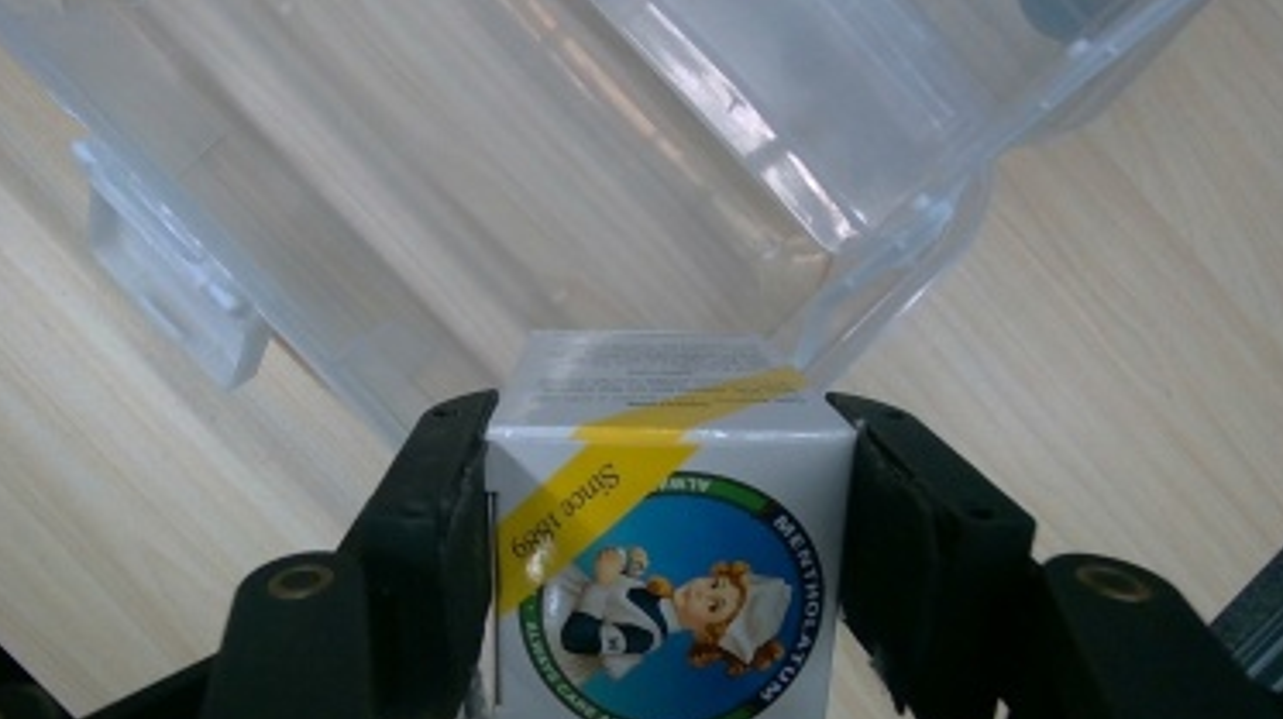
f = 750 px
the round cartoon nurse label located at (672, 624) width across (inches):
1.4
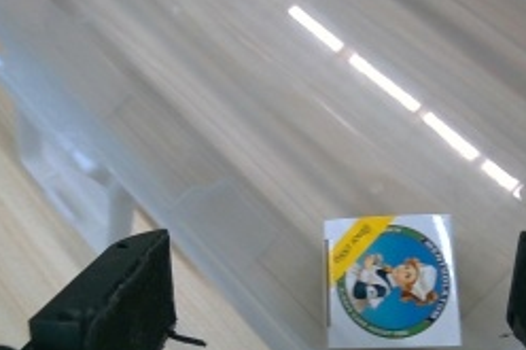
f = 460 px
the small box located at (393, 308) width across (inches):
1.7
